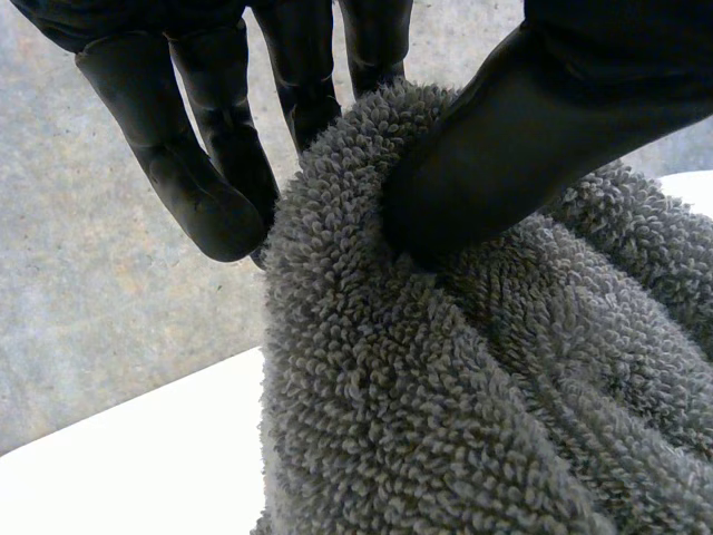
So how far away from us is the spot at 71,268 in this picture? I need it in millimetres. 546 millimetres
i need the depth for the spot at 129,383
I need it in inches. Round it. 23 inches
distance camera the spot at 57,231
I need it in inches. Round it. 21 inches
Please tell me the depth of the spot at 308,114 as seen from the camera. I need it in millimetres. 149 millimetres
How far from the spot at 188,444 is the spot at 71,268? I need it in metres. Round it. 0.29 metres
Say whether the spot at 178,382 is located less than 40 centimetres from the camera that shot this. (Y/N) N
